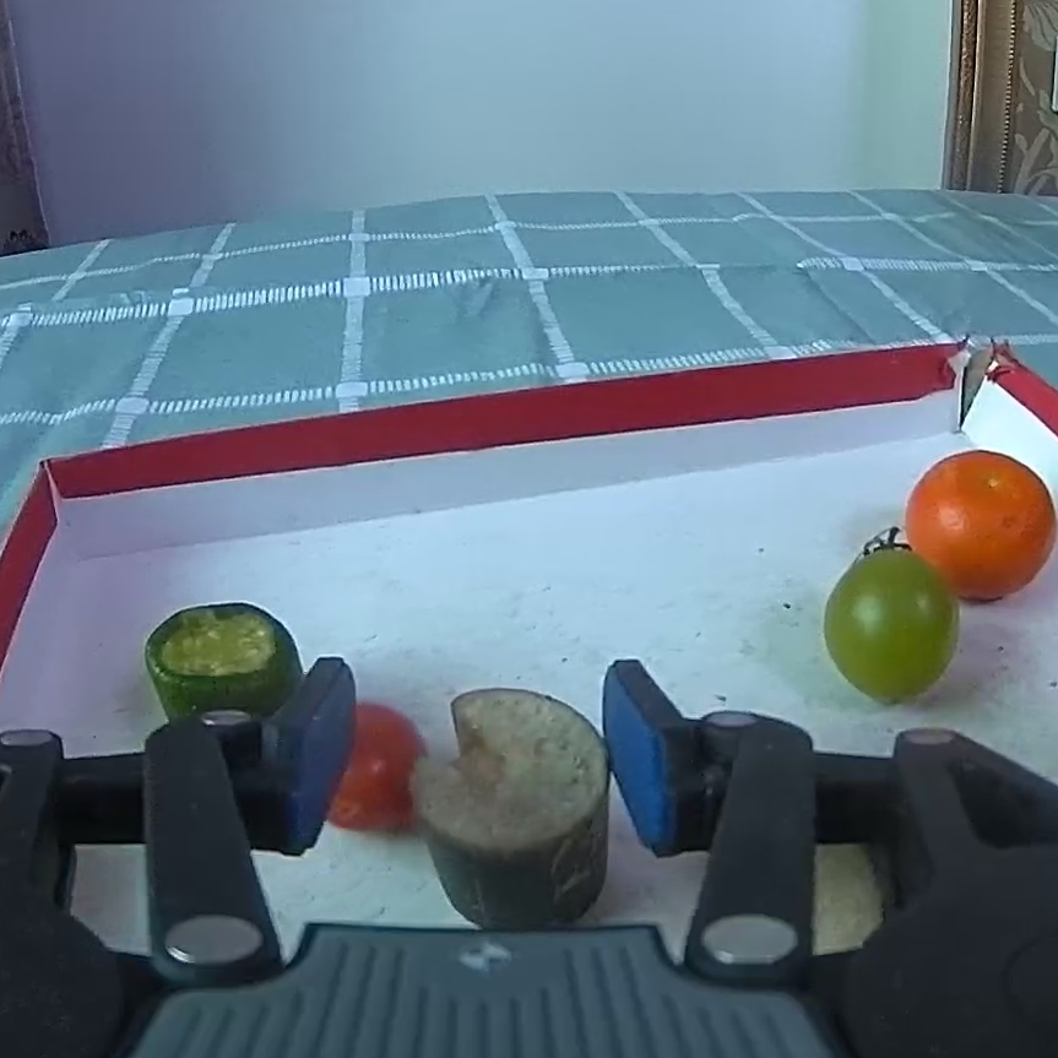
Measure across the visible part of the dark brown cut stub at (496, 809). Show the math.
Physical span ≈ 3.2 cm
Opposite edges: (414, 809), (608, 809)
Span in the image = 608 - 414 = 194 px
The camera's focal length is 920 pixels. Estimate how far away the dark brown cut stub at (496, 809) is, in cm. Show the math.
Depth = focal length * physical span / span in the image = 920 * 3.2 / 194 = 15.2 cm
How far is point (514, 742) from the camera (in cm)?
14.8
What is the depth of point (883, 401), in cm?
29.6
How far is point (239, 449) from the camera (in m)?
0.262
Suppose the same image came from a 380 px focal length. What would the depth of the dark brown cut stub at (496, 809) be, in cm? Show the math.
Depth = focal length * physical span / span in the image = 380 * 3.2 / 194 = 6.3 cm
